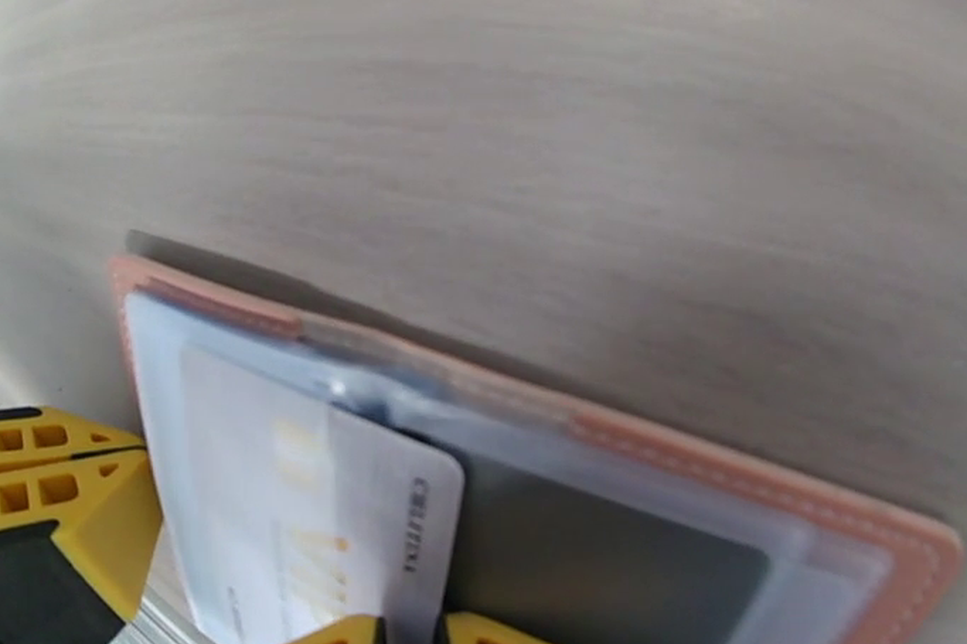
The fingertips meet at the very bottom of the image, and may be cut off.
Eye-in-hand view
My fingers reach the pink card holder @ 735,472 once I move 3.5 centimeters right, 4.3 centimeters up and 0.9 centimeters back.
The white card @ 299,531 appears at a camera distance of 10.2 centimeters.
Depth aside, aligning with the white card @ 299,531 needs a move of 2.4 centimeters left and 0.8 centimeters up.
